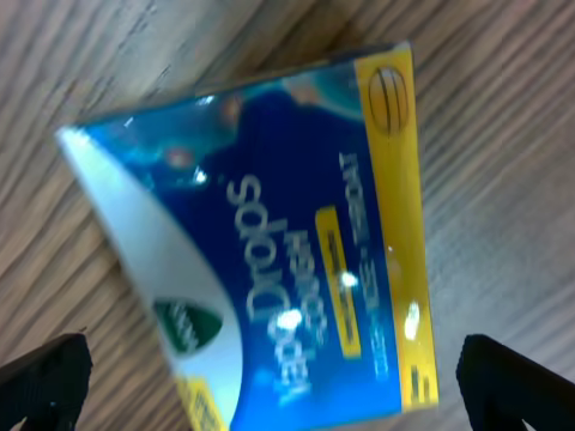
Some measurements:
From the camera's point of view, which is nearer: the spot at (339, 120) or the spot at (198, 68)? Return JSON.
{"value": "spot at (339, 120)"}
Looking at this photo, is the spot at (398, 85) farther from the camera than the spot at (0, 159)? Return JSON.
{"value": false}
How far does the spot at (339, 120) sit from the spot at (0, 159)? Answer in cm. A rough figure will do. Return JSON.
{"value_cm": 10}
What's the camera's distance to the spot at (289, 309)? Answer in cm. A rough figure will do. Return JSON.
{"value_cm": 11}
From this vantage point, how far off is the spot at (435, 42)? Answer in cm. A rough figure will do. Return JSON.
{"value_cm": 11}
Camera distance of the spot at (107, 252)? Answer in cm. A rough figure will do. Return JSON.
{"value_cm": 13}
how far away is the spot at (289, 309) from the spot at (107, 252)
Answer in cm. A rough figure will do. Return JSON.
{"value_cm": 7}
